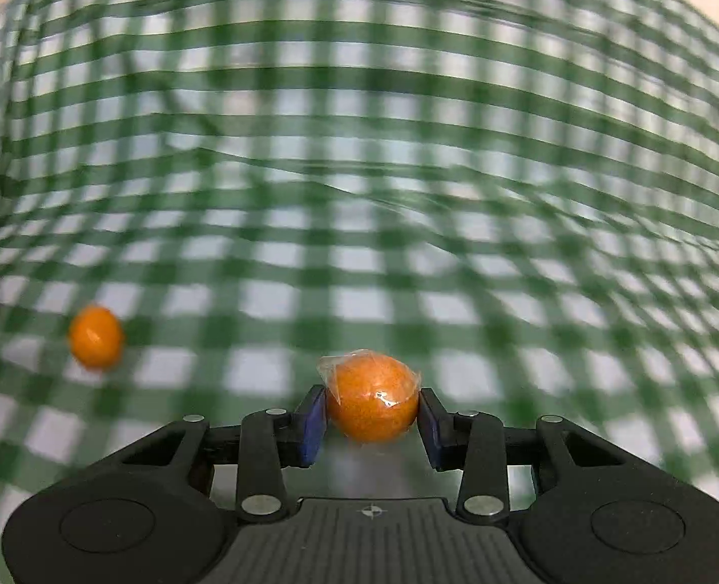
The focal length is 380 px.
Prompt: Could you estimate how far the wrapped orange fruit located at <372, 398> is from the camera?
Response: about 0.120 m

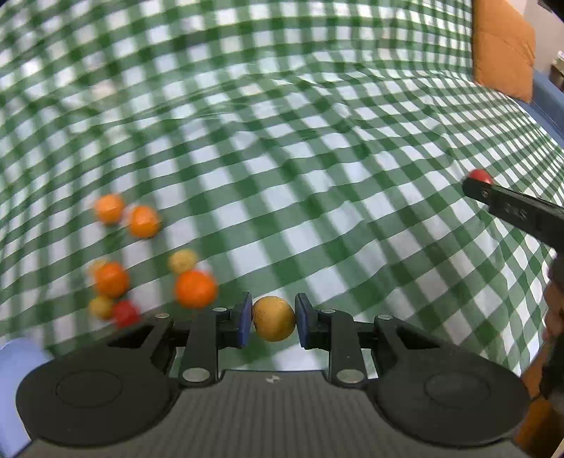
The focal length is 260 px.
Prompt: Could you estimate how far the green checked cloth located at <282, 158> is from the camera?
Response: about 0.331 m

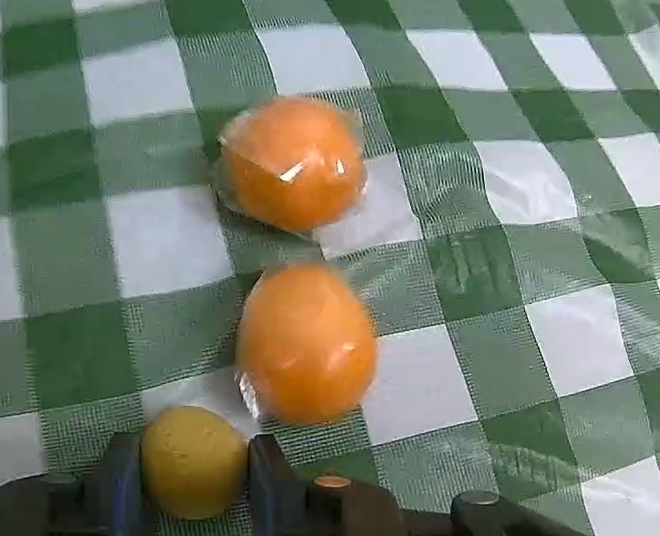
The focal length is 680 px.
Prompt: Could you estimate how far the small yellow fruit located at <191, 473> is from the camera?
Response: about 0.133 m

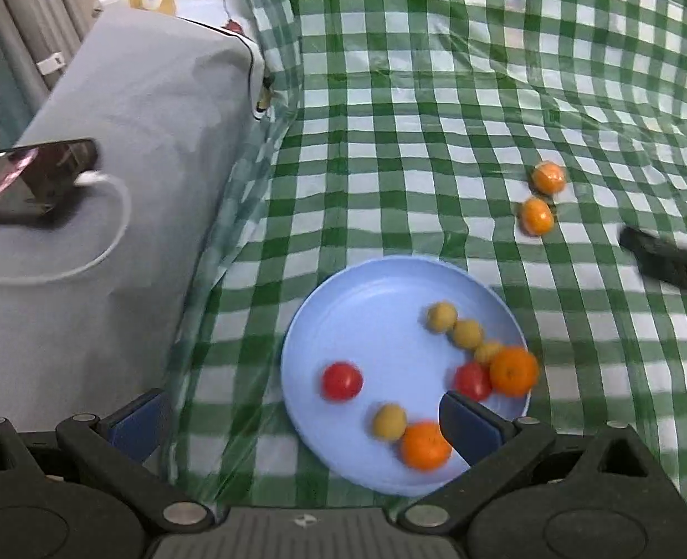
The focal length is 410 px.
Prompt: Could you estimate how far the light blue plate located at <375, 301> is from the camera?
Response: about 0.352 m

